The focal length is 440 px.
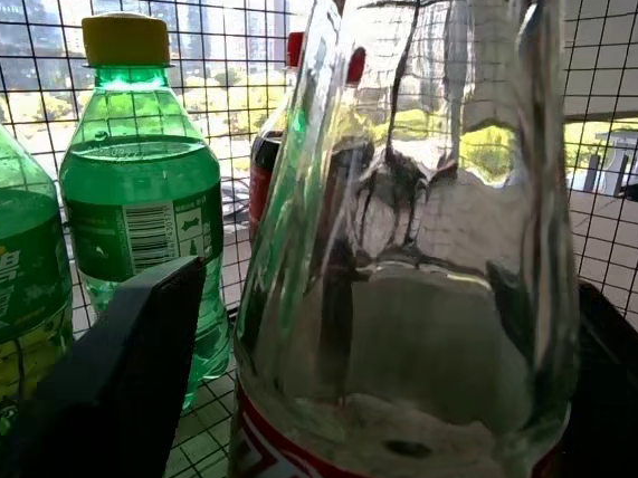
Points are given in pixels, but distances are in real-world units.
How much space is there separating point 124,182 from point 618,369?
149 mm

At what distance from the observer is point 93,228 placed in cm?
15.6

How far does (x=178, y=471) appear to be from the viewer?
168 millimetres

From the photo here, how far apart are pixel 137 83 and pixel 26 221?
0.064 m

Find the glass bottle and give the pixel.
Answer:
(418, 251)

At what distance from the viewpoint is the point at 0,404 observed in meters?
0.142

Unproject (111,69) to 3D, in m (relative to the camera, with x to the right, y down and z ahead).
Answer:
(-0.076, -0.062, 0.158)

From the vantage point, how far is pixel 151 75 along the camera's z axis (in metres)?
0.165

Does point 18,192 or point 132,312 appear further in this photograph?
point 18,192

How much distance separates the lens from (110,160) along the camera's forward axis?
0.507ft

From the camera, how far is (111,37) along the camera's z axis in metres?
0.152

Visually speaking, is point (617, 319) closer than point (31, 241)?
Yes

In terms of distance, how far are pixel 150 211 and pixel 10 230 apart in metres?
0.043

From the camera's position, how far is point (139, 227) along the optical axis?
15.7 centimetres

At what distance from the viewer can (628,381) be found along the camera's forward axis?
0.064 m

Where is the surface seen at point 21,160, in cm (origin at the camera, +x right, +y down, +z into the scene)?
(-10.1, -2.7, 14.6)

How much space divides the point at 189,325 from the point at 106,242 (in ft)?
0.292

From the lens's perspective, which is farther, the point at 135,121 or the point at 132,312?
the point at 135,121
